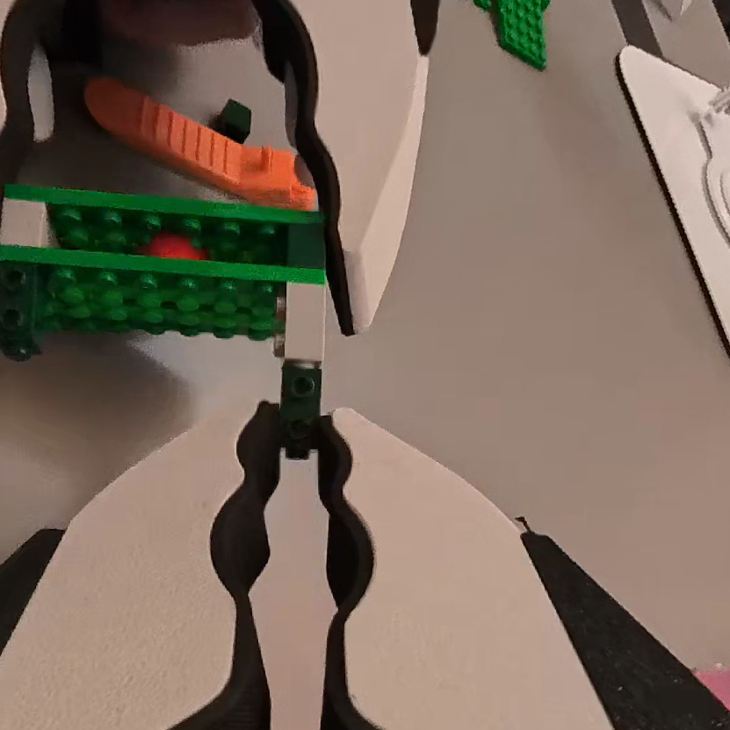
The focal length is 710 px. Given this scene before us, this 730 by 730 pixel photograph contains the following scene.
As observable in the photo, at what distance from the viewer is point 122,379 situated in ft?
0.575

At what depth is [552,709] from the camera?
0.069 meters

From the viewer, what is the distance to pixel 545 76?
1.321 feet

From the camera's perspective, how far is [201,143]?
0.218m

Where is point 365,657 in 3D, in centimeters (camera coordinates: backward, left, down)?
(-7.3, 0.0, 3.2)

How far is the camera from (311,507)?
19.4 cm

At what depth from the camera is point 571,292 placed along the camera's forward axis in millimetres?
333

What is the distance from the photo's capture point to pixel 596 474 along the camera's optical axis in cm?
28.8

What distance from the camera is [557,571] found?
89 millimetres

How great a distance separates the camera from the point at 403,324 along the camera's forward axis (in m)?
0.252
